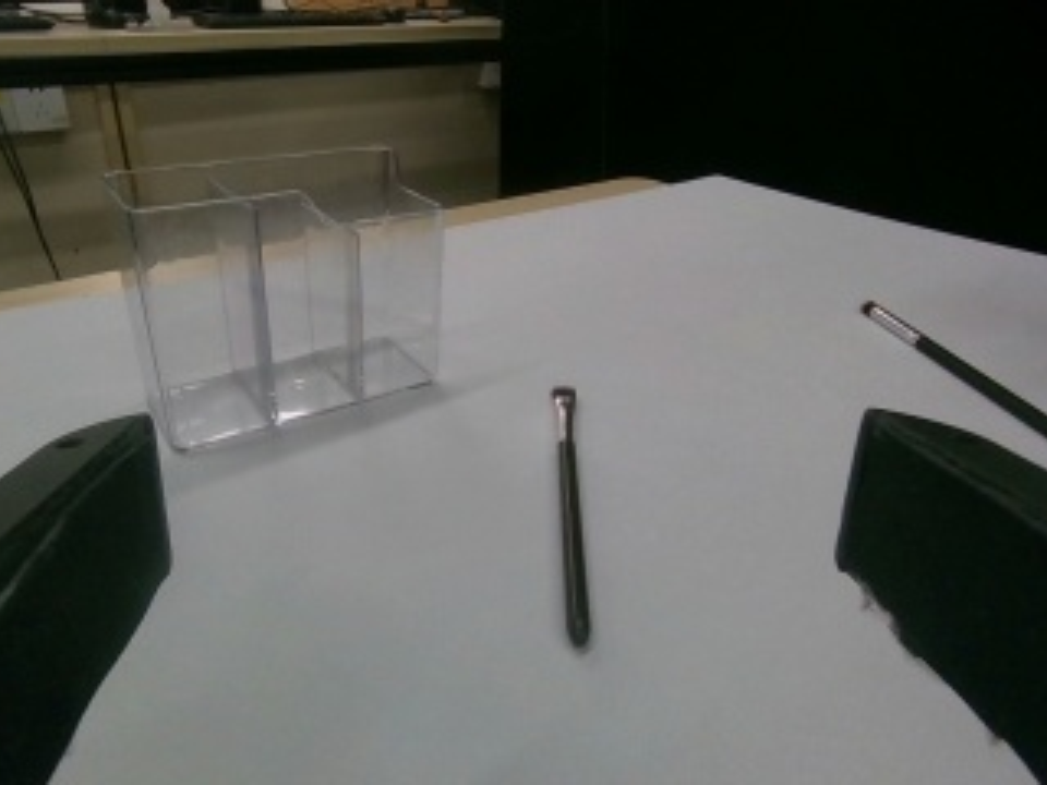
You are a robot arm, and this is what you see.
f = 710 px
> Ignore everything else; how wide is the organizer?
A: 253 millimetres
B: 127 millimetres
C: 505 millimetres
B
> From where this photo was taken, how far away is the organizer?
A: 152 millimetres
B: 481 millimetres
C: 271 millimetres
C
